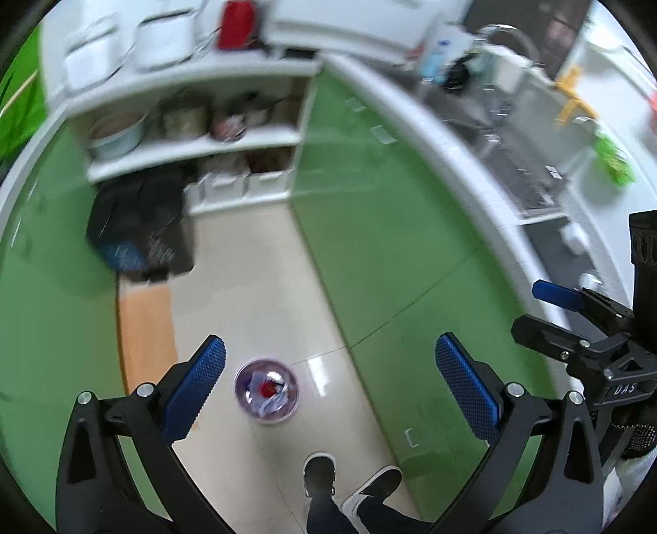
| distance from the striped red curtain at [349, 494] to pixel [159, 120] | not in view |
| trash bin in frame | 1 |
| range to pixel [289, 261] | 115 cm |
